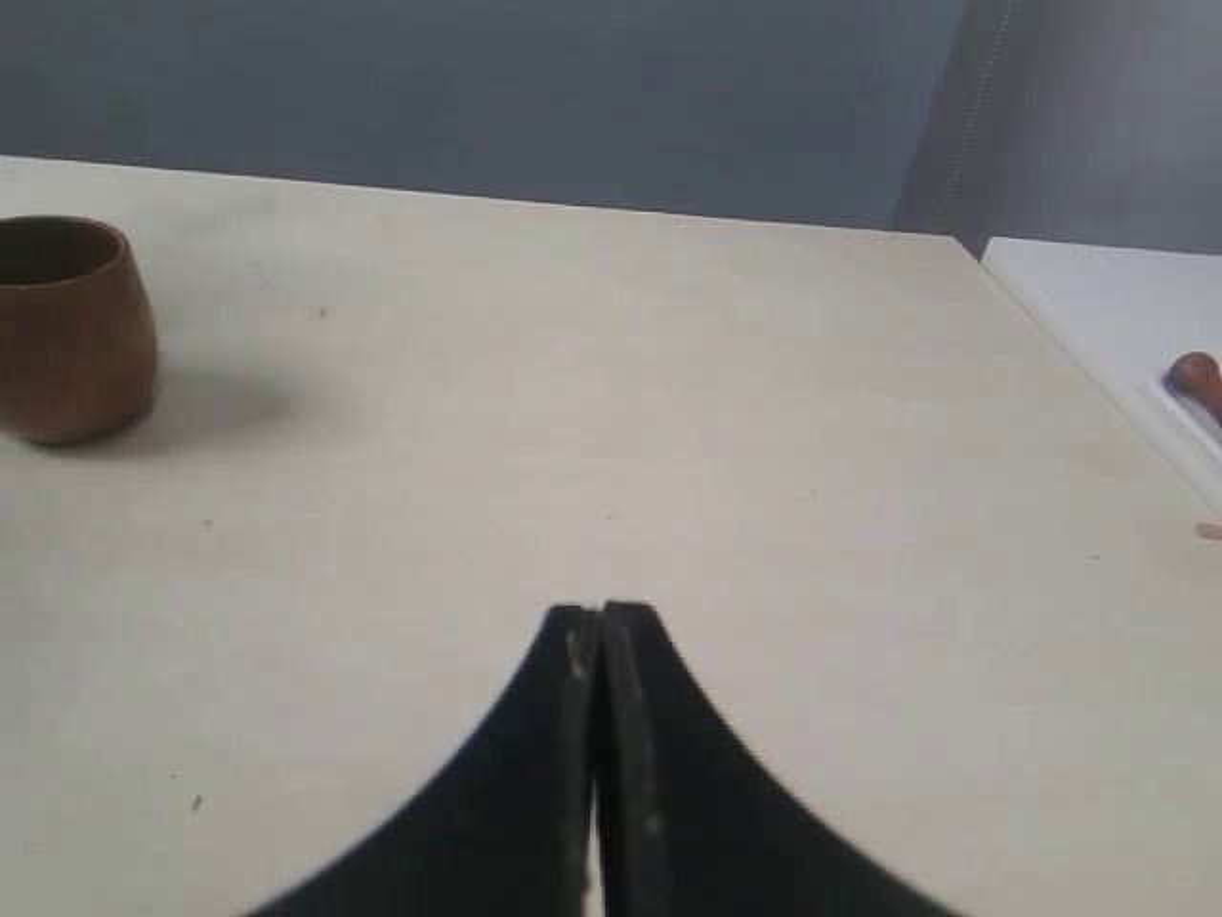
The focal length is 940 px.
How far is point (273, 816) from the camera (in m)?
0.275
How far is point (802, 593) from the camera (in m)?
0.378
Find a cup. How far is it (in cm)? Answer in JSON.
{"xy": [79, 339], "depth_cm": 36.2}
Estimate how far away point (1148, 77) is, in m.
0.829
